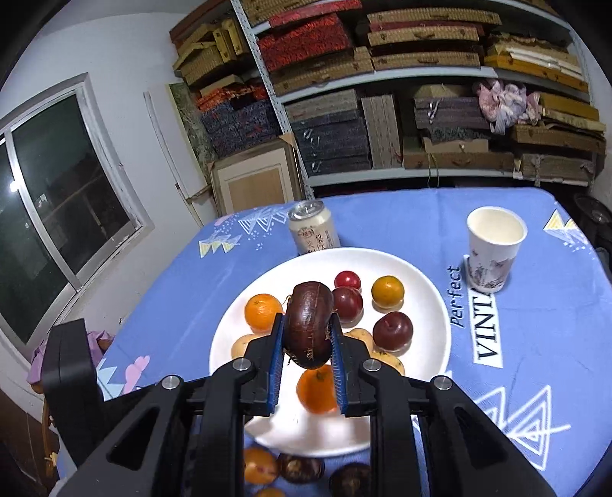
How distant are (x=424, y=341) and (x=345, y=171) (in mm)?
1205

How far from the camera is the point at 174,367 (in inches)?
11.09

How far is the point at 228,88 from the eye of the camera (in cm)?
121.3

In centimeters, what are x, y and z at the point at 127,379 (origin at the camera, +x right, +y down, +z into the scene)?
(-31.1, 20.5, 27.8)

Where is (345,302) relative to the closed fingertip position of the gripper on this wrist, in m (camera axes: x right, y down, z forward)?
(0.038, 0.007, 0.113)

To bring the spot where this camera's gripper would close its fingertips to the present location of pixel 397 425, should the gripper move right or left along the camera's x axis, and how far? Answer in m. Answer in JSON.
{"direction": "right", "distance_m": 0.023}

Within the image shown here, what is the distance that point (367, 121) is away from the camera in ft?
3.352

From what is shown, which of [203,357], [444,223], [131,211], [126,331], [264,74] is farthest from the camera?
[131,211]

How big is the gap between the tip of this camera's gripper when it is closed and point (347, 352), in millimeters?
47

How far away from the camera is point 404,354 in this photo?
8.09 inches

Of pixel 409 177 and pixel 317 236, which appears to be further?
pixel 409 177

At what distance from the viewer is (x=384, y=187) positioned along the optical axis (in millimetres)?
1229

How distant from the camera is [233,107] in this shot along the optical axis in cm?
125.5

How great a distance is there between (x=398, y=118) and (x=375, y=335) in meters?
1.182

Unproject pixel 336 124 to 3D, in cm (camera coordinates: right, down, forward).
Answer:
(15.3, -71.1, 107.7)

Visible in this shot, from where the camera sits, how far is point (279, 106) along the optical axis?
3.574 feet

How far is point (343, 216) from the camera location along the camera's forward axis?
44.4 centimetres

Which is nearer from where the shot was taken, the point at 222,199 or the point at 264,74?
the point at 264,74

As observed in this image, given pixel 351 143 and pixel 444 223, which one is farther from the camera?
pixel 351 143

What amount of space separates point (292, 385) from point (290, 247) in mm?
257

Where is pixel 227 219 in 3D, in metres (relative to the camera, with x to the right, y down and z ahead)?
(-0.219, -0.114, 0.614)

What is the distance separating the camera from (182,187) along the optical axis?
1.322 metres

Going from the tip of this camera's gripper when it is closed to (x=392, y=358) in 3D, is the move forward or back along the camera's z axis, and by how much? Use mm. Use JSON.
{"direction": "forward", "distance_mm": 43}

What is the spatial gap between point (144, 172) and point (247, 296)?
51.07 inches

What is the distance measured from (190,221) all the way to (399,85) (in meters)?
1.484

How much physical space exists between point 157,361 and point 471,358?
1.395 feet

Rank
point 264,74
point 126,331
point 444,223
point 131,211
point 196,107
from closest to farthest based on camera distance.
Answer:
point 444,223 < point 126,331 < point 264,74 < point 131,211 < point 196,107
